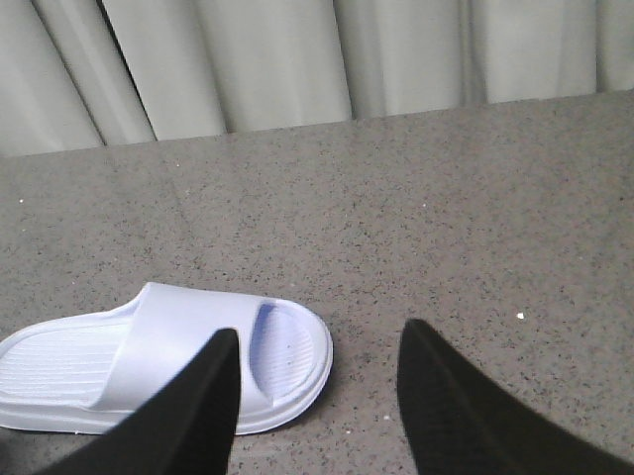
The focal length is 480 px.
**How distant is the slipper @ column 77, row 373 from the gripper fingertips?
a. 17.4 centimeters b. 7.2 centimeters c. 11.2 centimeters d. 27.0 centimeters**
d. 27.0 centimeters

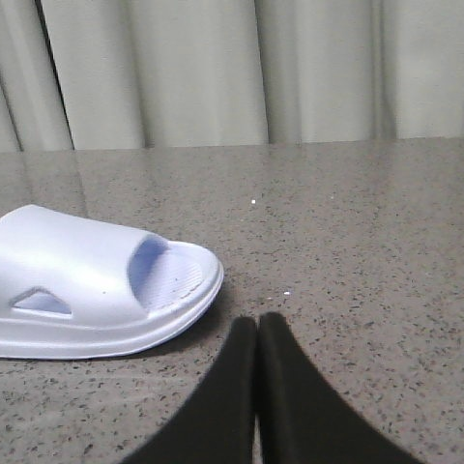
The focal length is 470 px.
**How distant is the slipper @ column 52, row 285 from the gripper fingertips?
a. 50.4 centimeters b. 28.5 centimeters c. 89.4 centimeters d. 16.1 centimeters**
d. 16.1 centimeters

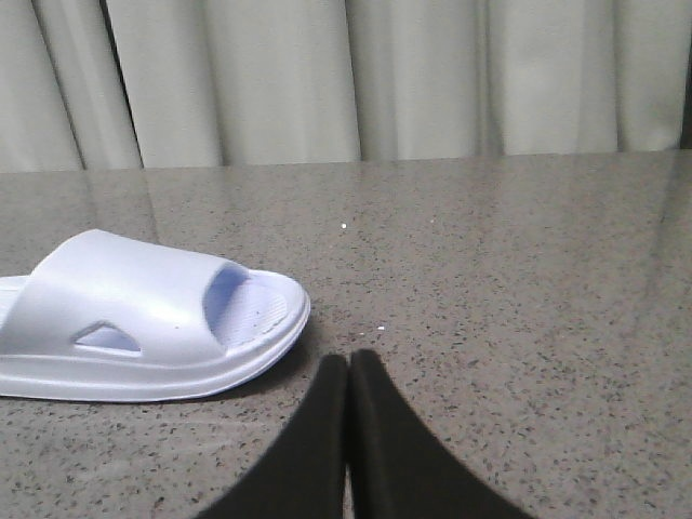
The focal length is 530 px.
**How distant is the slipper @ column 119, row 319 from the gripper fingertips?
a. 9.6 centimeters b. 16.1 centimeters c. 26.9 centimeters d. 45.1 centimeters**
b. 16.1 centimeters

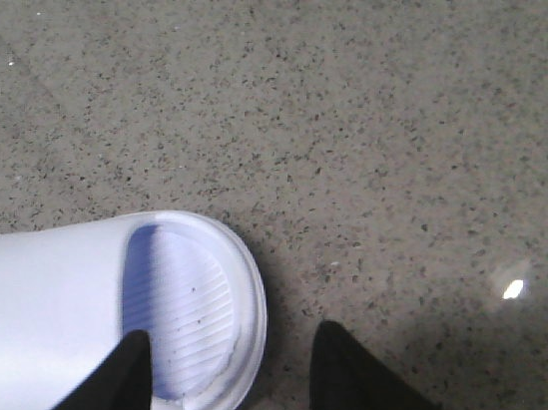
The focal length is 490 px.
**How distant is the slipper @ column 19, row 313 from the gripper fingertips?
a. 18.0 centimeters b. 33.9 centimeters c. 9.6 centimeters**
c. 9.6 centimeters

